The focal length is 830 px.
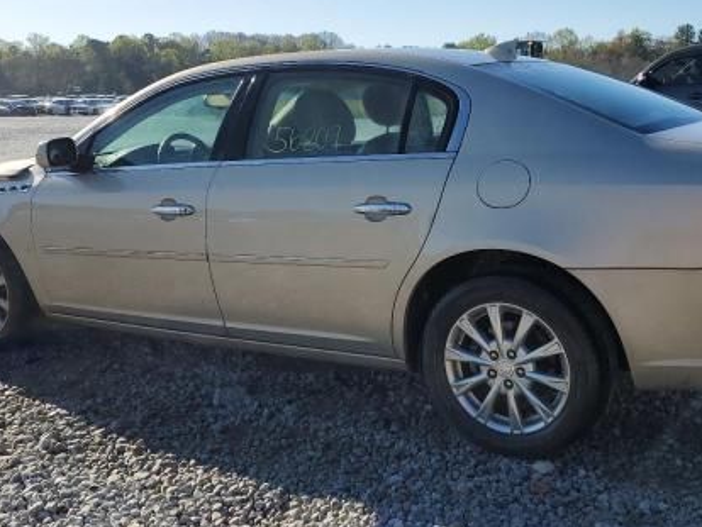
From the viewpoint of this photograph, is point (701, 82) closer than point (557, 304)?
No

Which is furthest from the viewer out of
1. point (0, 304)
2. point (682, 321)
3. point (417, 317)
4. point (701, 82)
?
point (701, 82)

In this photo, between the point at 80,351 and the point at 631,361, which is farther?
the point at 80,351

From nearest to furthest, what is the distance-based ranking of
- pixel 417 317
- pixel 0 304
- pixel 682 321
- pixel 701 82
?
pixel 682 321 < pixel 417 317 < pixel 0 304 < pixel 701 82

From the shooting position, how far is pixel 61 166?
436 centimetres

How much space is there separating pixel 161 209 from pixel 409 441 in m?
1.58

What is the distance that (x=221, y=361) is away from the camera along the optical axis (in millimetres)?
4446

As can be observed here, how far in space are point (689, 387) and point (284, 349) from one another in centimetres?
175

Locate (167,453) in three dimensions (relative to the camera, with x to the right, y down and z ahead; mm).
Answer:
(-758, 787, 3516)

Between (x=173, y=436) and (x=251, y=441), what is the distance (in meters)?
0.36

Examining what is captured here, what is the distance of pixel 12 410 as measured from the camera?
4.03 meters

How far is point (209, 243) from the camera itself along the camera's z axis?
3.80m

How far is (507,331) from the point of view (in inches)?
124

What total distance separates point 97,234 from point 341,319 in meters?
1.45

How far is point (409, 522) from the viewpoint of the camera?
2.85 metres

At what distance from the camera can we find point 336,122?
11.9ft

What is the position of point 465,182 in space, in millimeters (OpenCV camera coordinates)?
(436, -310, 3135)

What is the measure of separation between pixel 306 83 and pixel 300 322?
108 centimetres

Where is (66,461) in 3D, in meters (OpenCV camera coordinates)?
(-1.15, 0.81, 3.49)

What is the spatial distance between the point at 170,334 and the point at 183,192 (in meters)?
0.73

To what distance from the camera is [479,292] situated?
10.3ft

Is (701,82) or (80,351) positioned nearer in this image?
(80,351)

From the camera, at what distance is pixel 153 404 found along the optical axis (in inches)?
158
